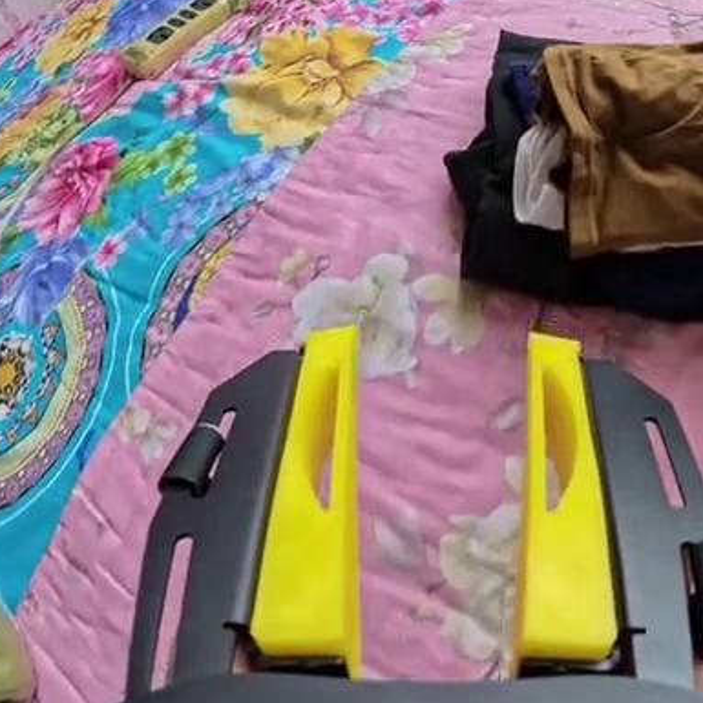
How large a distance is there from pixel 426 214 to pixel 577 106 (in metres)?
0.176

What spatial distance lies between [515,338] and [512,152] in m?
0.161

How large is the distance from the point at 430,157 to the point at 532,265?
0.184m

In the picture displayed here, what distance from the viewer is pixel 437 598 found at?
358 mm

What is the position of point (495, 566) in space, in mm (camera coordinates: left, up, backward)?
(-103, -162, -353)

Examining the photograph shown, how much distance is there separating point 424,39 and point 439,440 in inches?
20.41

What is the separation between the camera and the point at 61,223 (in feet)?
2.093

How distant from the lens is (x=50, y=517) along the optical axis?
18.79 inches

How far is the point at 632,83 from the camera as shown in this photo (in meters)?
0.311

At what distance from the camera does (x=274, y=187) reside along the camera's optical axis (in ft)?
1.795

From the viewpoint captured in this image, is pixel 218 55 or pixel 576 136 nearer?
pixel 576 136

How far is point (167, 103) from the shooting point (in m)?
0.665

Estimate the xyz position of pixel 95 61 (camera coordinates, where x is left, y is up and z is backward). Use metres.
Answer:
(0.485, 0.509, -0.792)

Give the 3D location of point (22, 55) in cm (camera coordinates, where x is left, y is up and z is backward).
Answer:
(78.1, 64.6, -93.6)

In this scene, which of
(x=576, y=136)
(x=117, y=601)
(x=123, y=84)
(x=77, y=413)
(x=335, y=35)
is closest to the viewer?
(x=576, y=136)

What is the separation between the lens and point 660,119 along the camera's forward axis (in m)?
0.306

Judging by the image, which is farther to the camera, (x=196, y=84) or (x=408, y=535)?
(x=196, y=84)

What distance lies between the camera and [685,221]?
31.4 centimetres

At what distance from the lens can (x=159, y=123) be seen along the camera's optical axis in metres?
0.653

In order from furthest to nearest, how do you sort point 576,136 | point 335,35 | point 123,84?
point 123,84 → point 335,35 → point 576,136

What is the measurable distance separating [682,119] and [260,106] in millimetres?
494

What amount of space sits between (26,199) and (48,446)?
405mm
